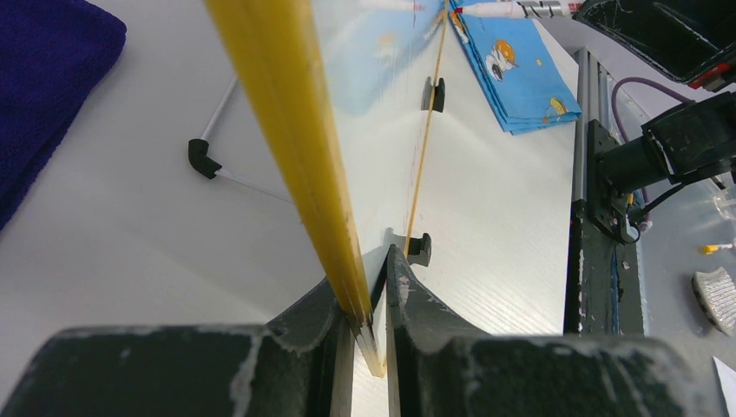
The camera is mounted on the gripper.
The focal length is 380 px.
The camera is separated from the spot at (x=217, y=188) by 0.226 m.
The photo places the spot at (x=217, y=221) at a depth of 0.219 m.
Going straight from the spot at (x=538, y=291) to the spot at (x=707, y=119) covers 0.274 m.
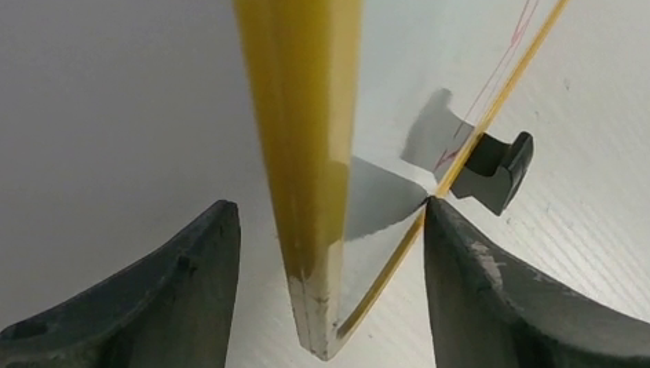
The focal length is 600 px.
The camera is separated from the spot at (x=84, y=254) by 0.143 m.
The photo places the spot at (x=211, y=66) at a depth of 0.159 m.
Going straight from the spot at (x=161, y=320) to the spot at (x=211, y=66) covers 0.093 m.
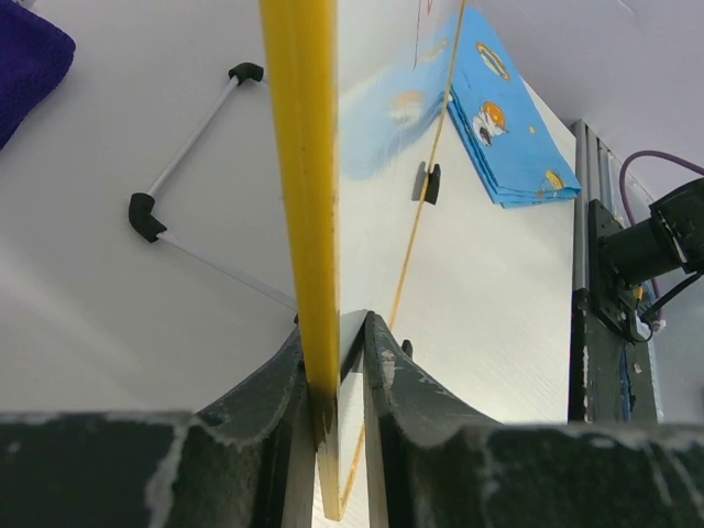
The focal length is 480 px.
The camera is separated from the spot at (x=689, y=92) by 0.692 m.
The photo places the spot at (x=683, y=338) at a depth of 0.625 m.
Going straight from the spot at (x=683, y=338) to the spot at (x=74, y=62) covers 0.724 m.
